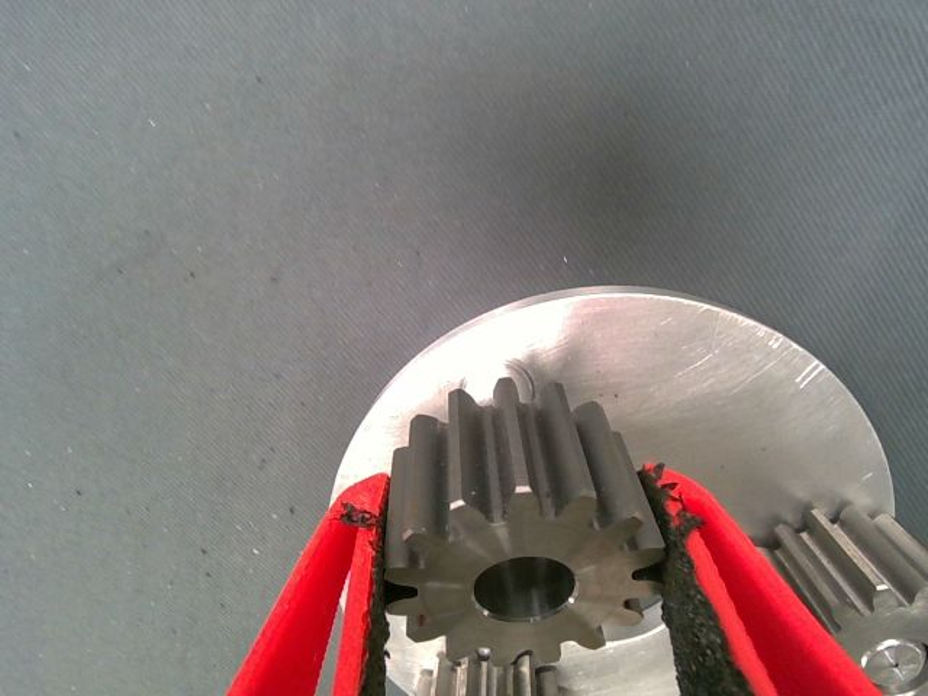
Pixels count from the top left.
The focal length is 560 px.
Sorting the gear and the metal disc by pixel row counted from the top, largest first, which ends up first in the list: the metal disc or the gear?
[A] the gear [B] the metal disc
A
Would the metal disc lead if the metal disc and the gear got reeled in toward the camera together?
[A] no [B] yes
A
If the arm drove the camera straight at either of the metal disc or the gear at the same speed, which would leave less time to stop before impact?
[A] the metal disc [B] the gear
B
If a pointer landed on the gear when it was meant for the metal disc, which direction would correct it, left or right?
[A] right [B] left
A
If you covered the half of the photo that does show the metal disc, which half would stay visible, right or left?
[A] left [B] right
A
